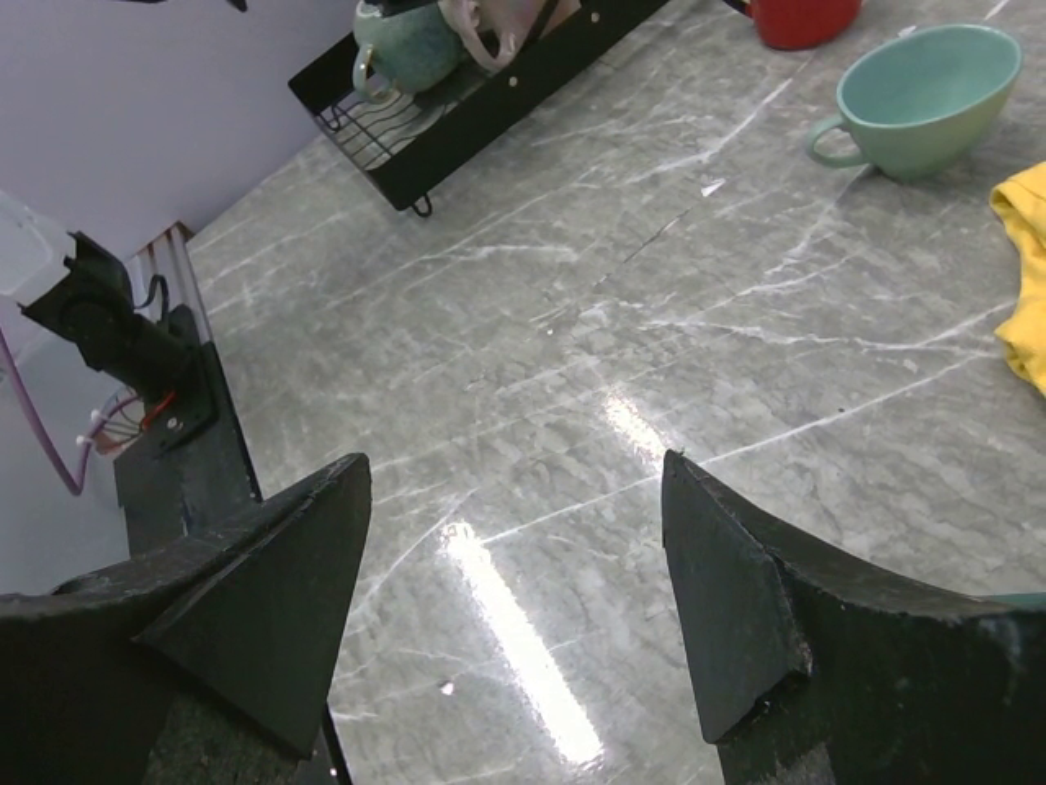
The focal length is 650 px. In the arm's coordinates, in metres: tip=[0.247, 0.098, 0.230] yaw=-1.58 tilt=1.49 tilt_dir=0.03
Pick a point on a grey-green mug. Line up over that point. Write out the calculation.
Grey-green mug: at (920, 98)
Where the gripper would land: (700, 664)
Error right in the image ≈ 0.194 m
Error up in the image ≈ 0.324 m
Image right, in the arm's axes = (cos(yaw), sin(yaw)) = (cos(-1.58), sin(-1.58)) = (-0.009, -1.000)
Image up, in the arm's axes = (-sin(yaw), cos(yaw)) = (1.000, -0.009)
Move = error right × image right + error up × image up = 0.194 × (-0.009, -1.000) + 0.324 × (1.000, -0.009) = (0.322, -0.197) m
Goal = tip + move = (0.247, 0.098) + (0.322, -0.197) = (0.569, -0.099) m
Distance to move = √(0.322² + (-0.197)²) = 0.377 m
Already lined up (within 0.02 m)? 0.377 ≥ 0.02, so no
